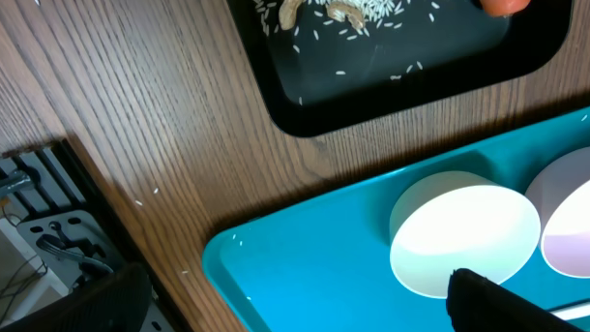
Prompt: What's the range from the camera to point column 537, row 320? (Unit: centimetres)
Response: Maybe 6.2 centimetres.

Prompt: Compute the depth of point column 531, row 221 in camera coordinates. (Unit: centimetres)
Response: The camera is 25.2 centimetres from point column 531, row 221.

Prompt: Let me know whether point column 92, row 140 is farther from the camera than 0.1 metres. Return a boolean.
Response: True

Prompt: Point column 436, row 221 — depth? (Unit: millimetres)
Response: It's roughly 289 millimetres from the lens.

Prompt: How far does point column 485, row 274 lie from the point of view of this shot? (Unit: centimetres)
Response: I'd say 27.7 centimetres.

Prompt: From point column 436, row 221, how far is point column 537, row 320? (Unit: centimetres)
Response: Around 24.2 centimetres, point to point.

